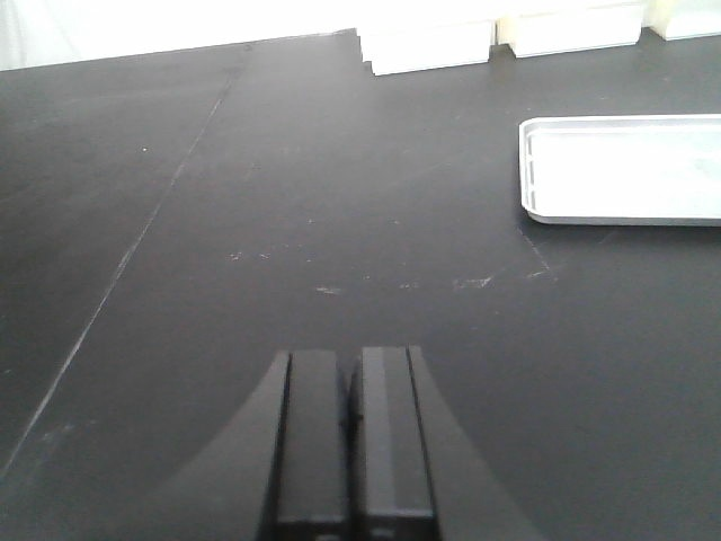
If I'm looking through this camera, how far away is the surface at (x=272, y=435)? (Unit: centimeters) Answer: 8.4 cm
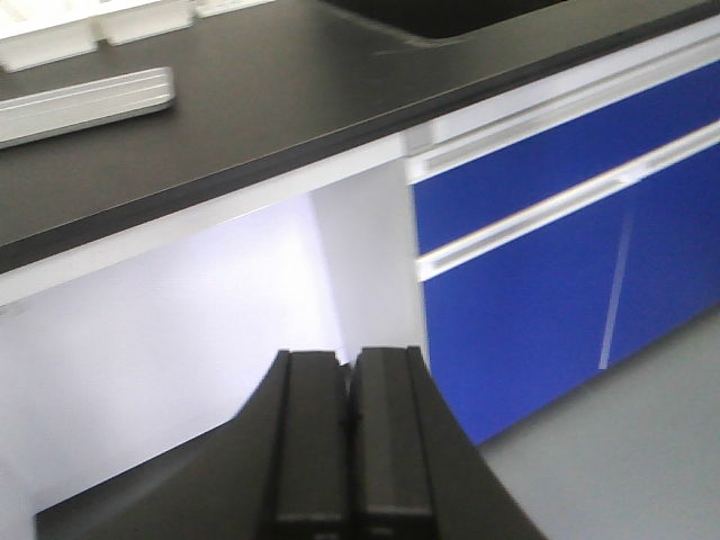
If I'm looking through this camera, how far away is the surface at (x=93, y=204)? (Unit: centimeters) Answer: 47.0 cm
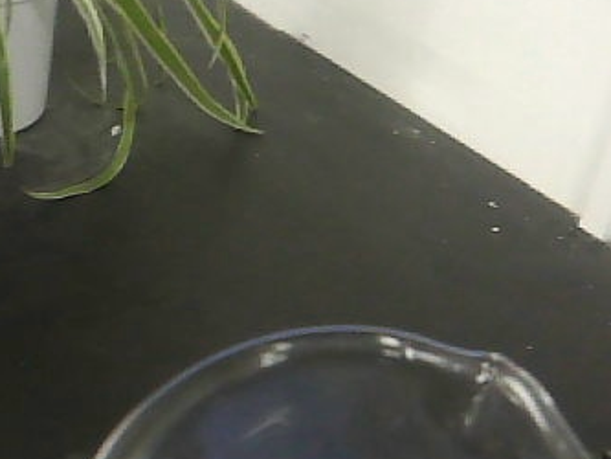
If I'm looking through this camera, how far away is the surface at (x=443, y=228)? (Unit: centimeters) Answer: 71.5 cm
